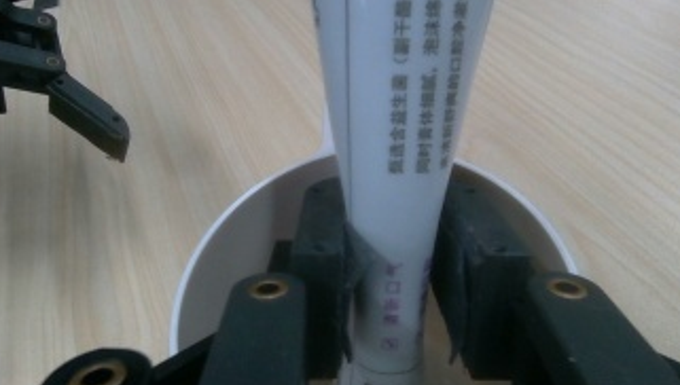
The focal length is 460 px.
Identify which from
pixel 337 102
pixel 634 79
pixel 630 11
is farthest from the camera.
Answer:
pixel 630 11

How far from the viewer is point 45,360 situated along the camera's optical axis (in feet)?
0.629

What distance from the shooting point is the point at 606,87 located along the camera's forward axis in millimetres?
259

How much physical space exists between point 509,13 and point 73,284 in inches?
12.35

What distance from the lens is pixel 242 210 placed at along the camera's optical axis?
0.296ft

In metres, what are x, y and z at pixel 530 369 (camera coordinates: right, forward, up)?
(0.028, 0.066, -0.026)

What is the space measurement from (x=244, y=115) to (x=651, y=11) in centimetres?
28.0

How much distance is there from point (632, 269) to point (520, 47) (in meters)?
0.164

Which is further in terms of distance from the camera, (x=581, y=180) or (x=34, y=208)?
(x=34, y=208)

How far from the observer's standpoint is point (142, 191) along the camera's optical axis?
24.8 cm

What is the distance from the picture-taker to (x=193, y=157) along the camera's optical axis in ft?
0.855

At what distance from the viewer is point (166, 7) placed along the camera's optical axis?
373mm

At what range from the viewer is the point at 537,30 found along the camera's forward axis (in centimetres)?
30.3

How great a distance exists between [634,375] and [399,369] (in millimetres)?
40

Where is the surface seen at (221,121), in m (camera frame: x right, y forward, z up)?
(-0.071, 0.278, 0.043)

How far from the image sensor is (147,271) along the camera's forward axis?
0.215 metres

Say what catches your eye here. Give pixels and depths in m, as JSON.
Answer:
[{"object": "tube", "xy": [407, 89], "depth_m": 0.059}]

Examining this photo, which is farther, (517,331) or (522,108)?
(522,108)
